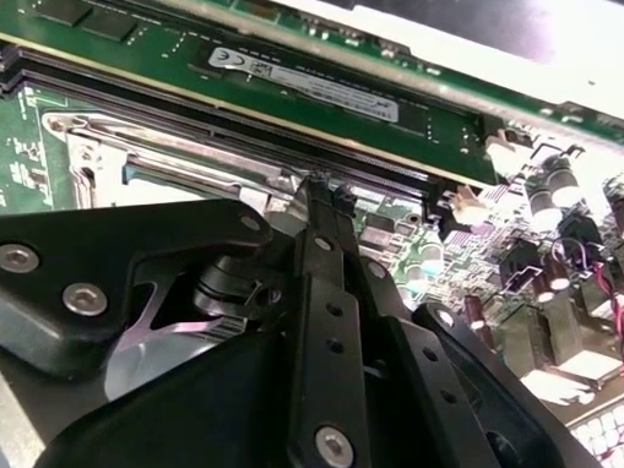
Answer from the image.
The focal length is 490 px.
[request] What distance separates the spot at pixel 595,157 from the camera? No need to be exact.
[reply] 0.15 metres
[request] Given the spot at pixel 5,179 and the spot at pixel 68,292, return the one farther from the camera.
[reply] the spot at pixel 5,179
[request] What distance is the spot at pixel 389,234 from the camera at? No need to be exact.
[reply] 0.17 metres
[request] what's the gap in depth from the spot at pixel 123,234 to the spot at pixel 164,142
No need to be exact.
[reply] 0.07 metres
